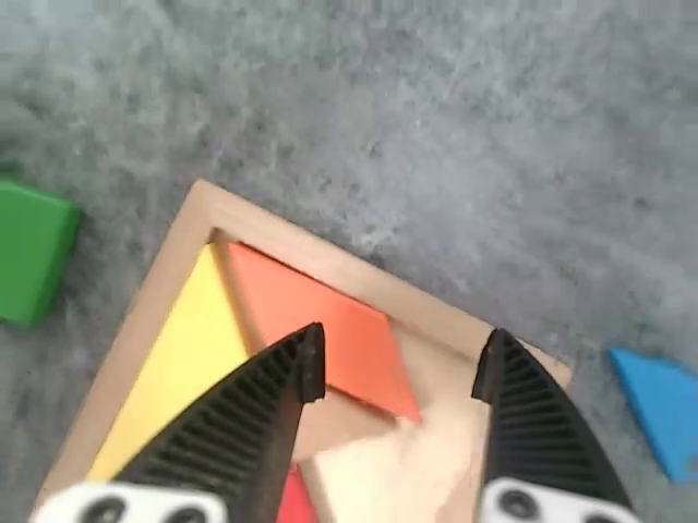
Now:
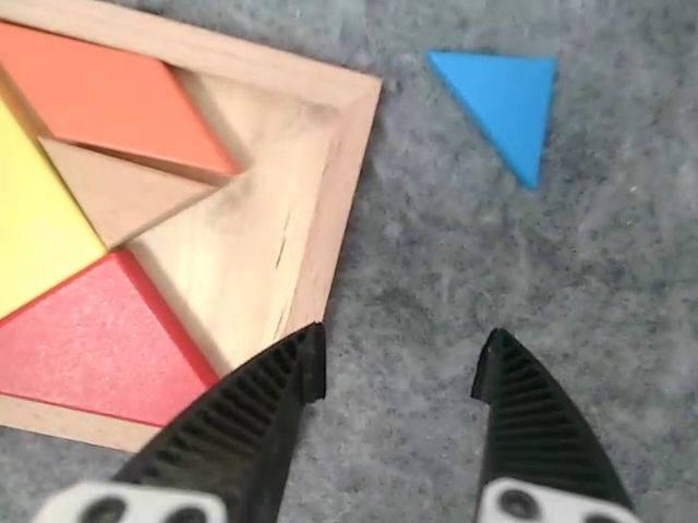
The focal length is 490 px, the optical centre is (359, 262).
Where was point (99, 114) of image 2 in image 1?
hidden
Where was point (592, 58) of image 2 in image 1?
out of view
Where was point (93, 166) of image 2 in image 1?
hidden
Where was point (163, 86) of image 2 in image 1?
[378, 345]
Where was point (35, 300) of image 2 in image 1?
hidden
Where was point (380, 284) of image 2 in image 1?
out of view
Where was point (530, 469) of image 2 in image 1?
on the gripper
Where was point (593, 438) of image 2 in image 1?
on the gripper
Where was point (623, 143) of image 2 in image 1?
out of view
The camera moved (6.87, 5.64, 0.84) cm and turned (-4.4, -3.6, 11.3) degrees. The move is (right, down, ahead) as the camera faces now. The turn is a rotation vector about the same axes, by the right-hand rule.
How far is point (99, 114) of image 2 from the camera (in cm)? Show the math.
Match in image 1: hidden, so can't triangulate
Depth by eye ≈ 13.0 cm
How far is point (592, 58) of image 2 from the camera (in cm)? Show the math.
Match in image 1: out of view, so can't triangulate
Depth by eye ≈ 14.1 cm
